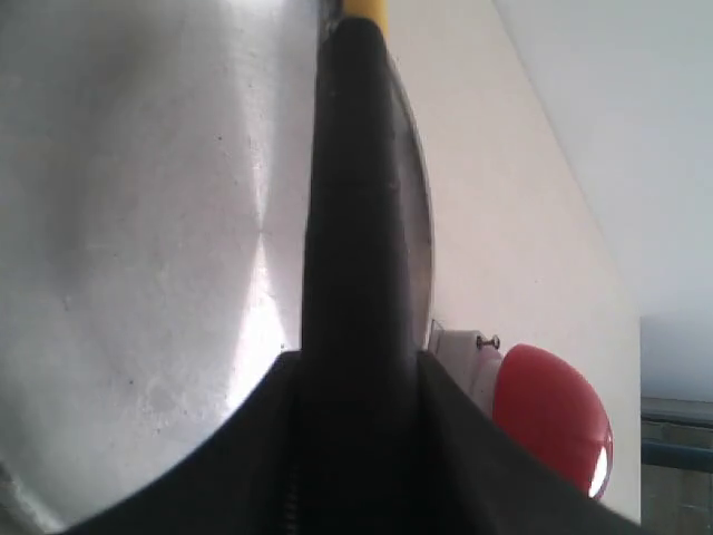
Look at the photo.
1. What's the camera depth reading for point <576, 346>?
roughly 54.8 centimetres
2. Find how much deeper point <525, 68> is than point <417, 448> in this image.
roughly 37.6 centimetres
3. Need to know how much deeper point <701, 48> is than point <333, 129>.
roughly 29.0 centimetres
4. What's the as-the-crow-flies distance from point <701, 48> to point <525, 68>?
roughly 12.5 centimetres
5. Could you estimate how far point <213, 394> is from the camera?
roughly 16.5 centimetres
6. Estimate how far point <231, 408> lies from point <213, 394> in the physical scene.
roughly 0.9 centimetres
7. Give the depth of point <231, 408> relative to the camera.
roughly 17.0 centimetres
